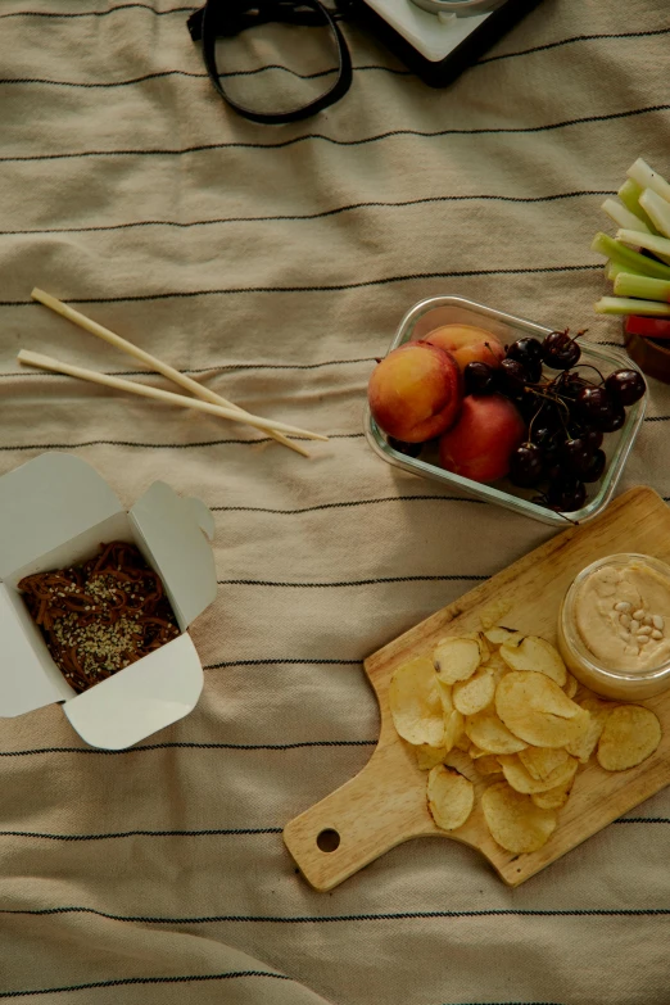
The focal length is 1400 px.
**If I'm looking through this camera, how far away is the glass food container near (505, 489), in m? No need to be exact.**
Approximately 0.95 metres

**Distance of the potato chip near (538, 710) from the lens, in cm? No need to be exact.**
Approximately 90 centimetres

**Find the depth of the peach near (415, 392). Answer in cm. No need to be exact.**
Approximately 89 centimetres

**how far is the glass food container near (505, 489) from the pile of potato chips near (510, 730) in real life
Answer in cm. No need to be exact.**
Approximately 16 centimetres

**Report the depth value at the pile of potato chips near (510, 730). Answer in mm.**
Approximately 914 millimetres

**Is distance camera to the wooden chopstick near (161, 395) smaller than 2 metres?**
Yes

